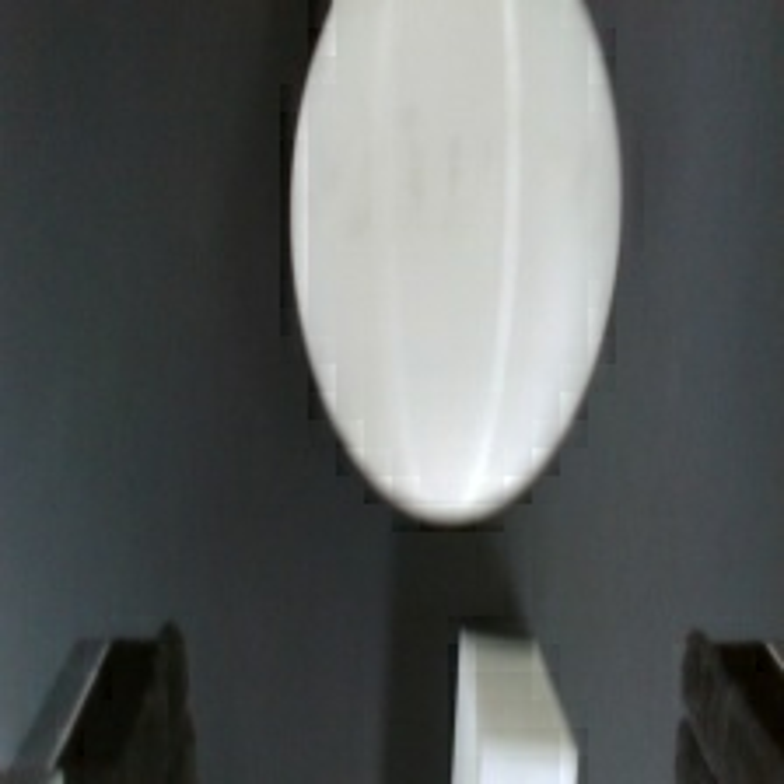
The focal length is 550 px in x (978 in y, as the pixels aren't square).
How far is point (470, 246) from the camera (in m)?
0.084
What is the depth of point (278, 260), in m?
0.137
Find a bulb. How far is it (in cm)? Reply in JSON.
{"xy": [456, 246], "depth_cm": 8.4}
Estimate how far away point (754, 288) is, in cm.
14.2
